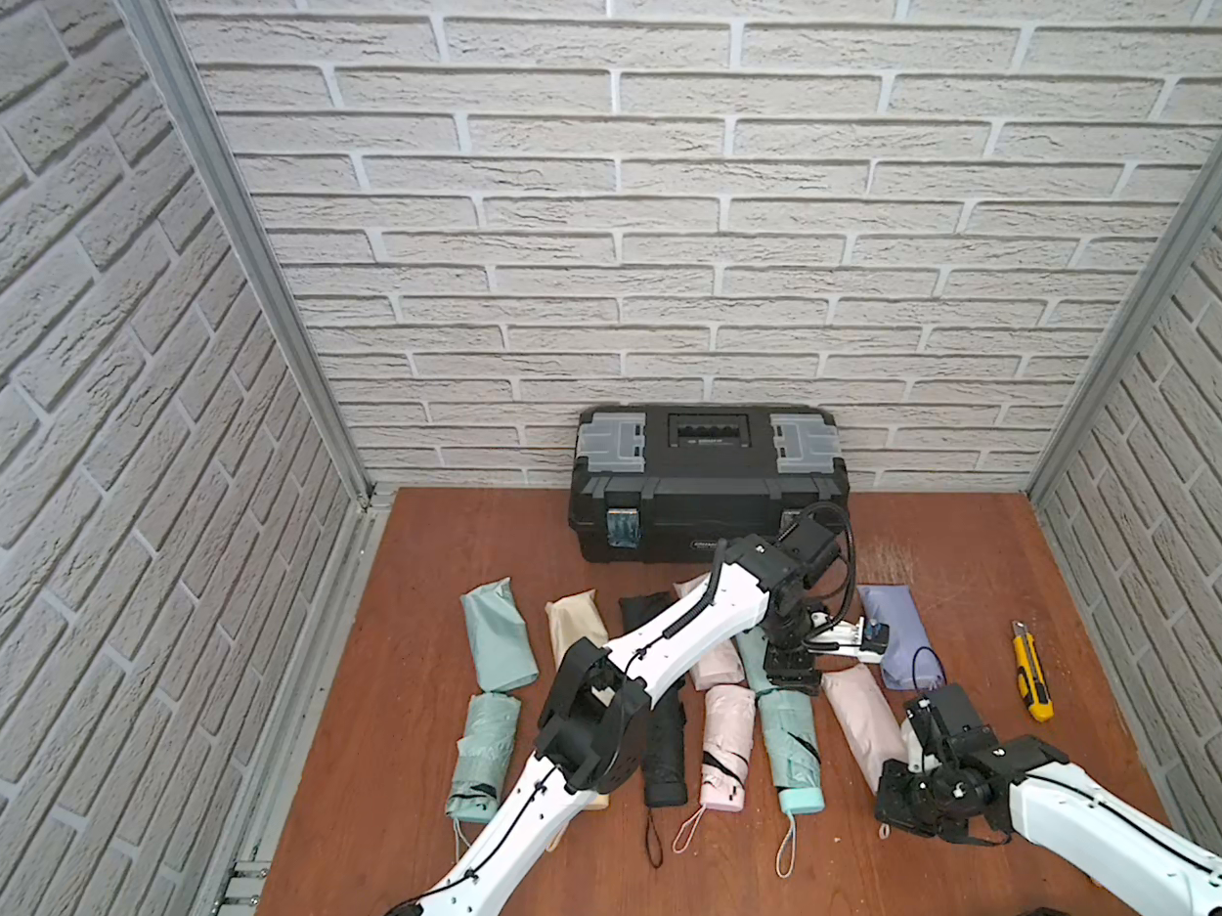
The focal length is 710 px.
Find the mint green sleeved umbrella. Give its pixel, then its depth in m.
(790, 746), 0.903 m
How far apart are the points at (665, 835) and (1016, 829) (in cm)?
40.9
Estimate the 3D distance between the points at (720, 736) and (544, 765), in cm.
30.7
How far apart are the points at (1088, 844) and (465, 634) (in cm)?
79.6
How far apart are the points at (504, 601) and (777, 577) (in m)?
0.482
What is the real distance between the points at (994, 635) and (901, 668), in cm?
17.9
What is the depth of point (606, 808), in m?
0.876
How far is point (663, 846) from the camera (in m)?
0.853
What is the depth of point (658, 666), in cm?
64.8
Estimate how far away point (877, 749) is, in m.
0.894
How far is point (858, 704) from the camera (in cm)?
94.2
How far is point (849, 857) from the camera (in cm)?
85.2
